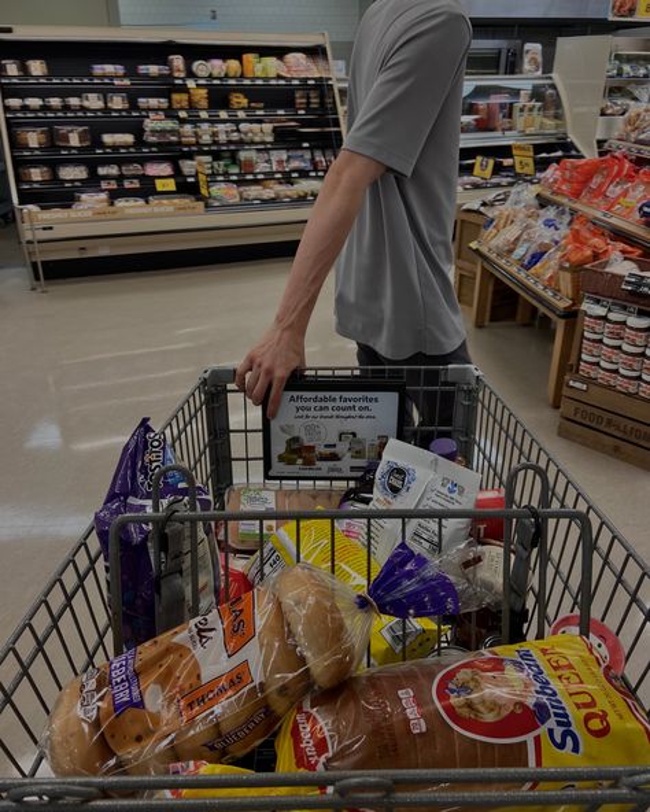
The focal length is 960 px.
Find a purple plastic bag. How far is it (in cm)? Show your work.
Pixel: (136, 535)
Endpoints: (130, 648), (147, 417)
Span in pixels = √((147 − 130)² + (648 − 417)²) = 232 px
Physical span ≈ 26.0 cm
Distance = focal length × physical span / span in pixels = 960 × 26.0 / 232 = 107.6 cm
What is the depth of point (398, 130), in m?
1.35
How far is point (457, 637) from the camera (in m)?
1.08
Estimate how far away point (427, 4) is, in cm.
133.6
